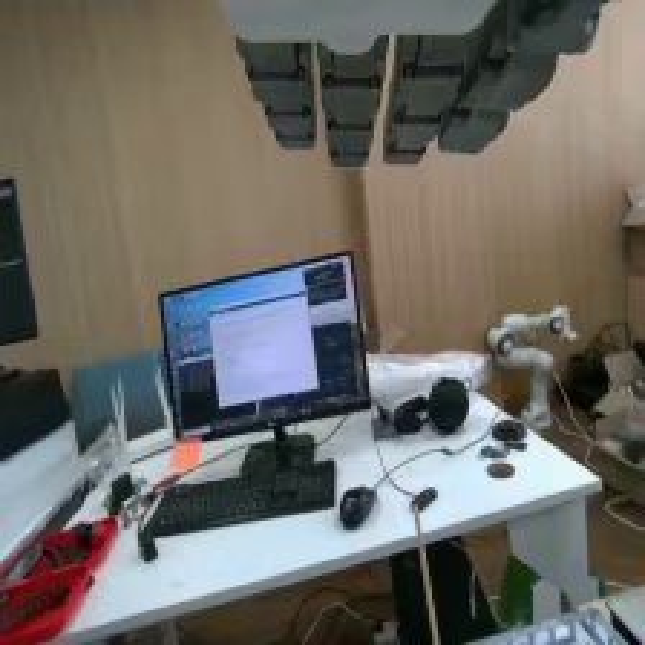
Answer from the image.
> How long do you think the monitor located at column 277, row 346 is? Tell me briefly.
The estimate for the length of the monitor located at column 277, row 346 is 52.6 centimeters.
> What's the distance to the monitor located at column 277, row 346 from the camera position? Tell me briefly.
The monitor located at column 277, row 346 sits 106.8 centimeters from the camera.
